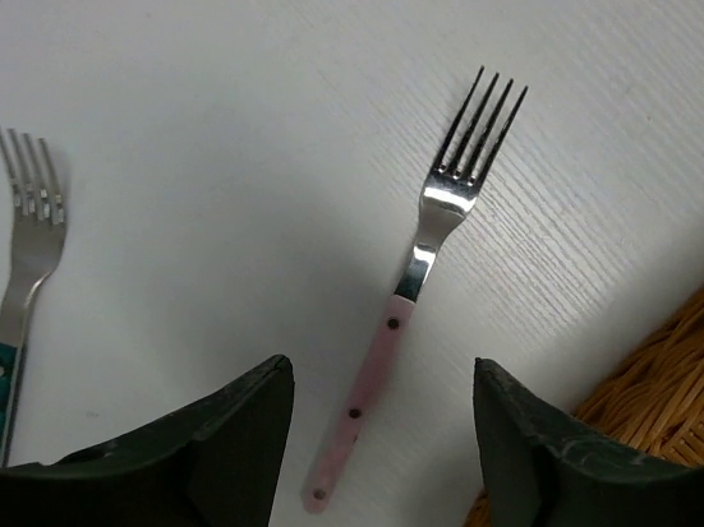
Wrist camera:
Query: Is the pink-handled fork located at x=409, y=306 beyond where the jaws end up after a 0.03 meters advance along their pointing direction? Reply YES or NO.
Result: YES
